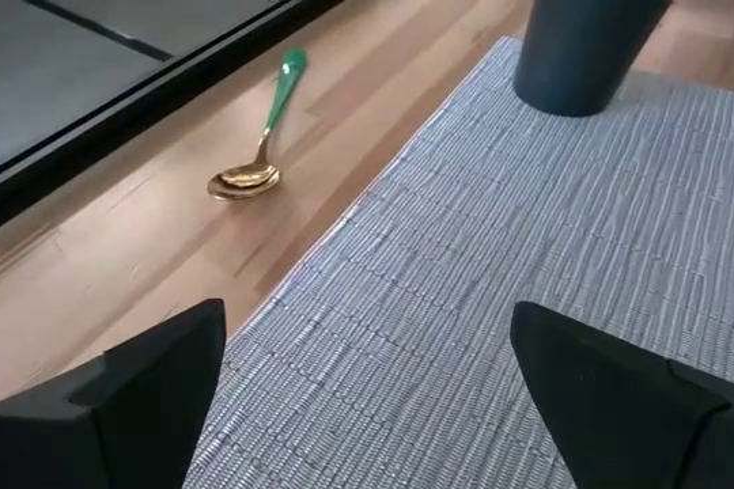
The spoon at (250,177) within 10 in of the fingers' ends? Yes or no?
Answer:
Yes.
